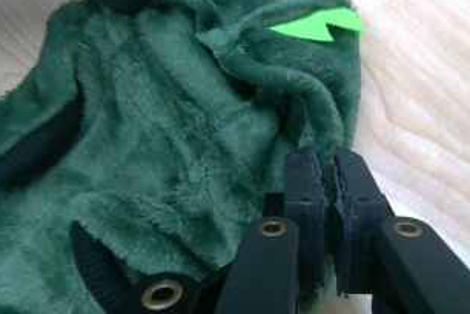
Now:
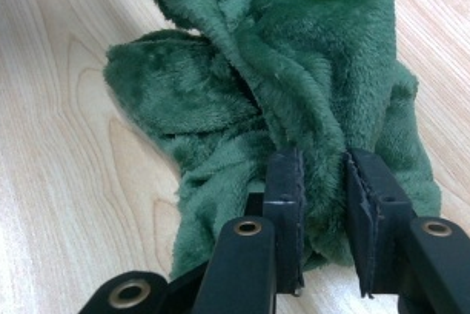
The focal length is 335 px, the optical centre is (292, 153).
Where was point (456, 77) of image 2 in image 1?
[453, 8]
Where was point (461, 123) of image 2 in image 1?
[464, 66]
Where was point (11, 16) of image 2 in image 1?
out of view
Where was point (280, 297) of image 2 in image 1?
out of view
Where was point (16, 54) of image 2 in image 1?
out of view
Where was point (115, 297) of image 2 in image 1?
on the gripper
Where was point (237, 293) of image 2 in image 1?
on the gripper
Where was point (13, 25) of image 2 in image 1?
out of view
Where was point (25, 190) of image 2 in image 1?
out of view
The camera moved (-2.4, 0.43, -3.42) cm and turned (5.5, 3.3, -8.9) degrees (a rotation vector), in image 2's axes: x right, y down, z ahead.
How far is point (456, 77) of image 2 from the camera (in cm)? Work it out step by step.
In image 1: (453, 8)
Lens distortion: small
Corrected for the turn = (453, 8) rotated by (-5.5, -3.3, 8.9) degrees = (442, 71)
Disparity in x = 442 − 456 = -14 px
Pixels from centre = 442 − 292 = 150 px
Depth = (focal length × move right − pixels from centre × move ahead) / disparity = (335 × (-2.4) − 150 × (-3.42)) / (-14) = (-804 − (-513)) / (-14) = -291 / (-14) = 20.8 cm
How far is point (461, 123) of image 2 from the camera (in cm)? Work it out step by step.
In image 1: (464, 66)
Lens distortion: small
Corrected for the turn = (464, 66) rotated by (-5.5, -3.3, 8.9) degrees = (446, 126)
Disparity in x = 446 − 461 = -15 px
Pixels from centre = 446 − 292 = 154 px
Depth = (focal length × move right − pixels from centre × move ahead) / disparity = (335 × (-2.4) − 154 × (-3.42)) / (-15) = (-804 − (-526.68)) / (-15) = -277.32 / (-15) = 18.5 cm
